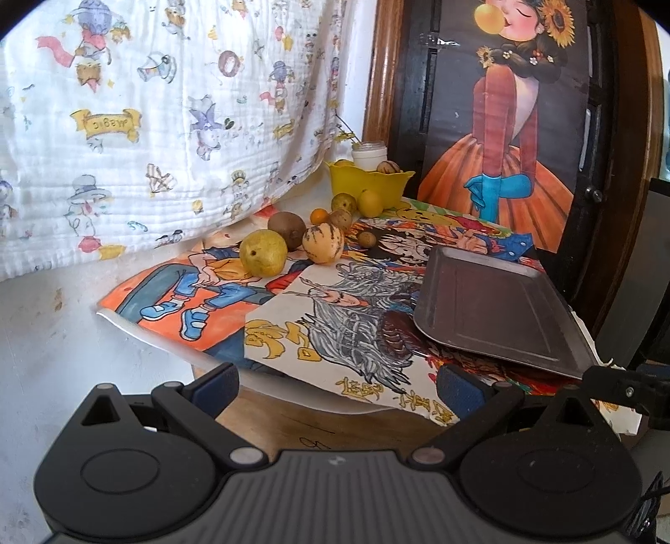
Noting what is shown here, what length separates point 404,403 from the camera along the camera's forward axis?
0.178 meters

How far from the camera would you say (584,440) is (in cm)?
5.1

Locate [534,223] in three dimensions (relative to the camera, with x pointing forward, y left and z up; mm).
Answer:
(948, -720, 242)

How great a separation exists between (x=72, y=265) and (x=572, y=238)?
4.427 feet

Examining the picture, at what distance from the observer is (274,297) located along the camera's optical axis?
0.973ft

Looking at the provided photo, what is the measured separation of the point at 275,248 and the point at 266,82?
24.4 centimetres

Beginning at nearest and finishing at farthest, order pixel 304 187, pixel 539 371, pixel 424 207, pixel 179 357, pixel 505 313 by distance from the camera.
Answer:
pixel 179 357 → pixel 539 371 → pixel 505 313 → pixel 304 187 → pixel 424 207

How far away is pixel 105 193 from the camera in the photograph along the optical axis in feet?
0.644

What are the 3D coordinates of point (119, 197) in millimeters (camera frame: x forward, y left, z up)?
(211, 189, 80)

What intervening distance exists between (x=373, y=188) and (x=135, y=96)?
520mm

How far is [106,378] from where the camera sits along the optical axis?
252 millimetres

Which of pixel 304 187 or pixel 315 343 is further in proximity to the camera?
pixel 304 187

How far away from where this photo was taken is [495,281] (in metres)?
0.409

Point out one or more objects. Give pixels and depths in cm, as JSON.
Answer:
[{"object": "yellow bowl", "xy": [369, 183], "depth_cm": 63.2}, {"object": "yellow pear", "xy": [263, 253], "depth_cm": 30.8}, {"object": "white jar", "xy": [369, 150], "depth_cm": 63.7}, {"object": "empty grey metal tray", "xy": [494, 305], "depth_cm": 34.4}, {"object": "white printed cloth", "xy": [146, 117], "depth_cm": 20.6}, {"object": "striped melon", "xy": [322, 244], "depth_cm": 36.8}]

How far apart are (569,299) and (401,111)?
978 millimetres

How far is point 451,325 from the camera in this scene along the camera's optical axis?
291 millimetres

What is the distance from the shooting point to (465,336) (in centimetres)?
27.6

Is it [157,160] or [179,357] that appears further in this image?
[157,160]
